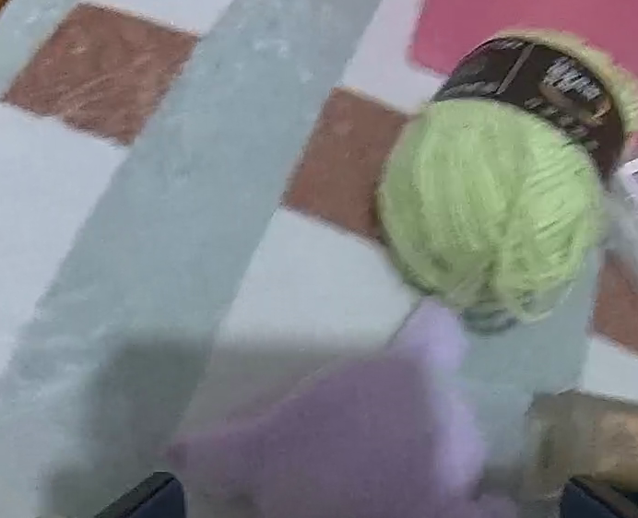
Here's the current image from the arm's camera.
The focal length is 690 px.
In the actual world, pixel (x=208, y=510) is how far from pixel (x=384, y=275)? approx 0.108m
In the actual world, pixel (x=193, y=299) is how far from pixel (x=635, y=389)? approx 0.177m
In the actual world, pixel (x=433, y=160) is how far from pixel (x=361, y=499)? approx 0.103m
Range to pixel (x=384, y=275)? About 0.257m from the camera.
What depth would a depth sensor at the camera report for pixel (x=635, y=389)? Depth: 0.255m.
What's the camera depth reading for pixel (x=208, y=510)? Around 0.206m.
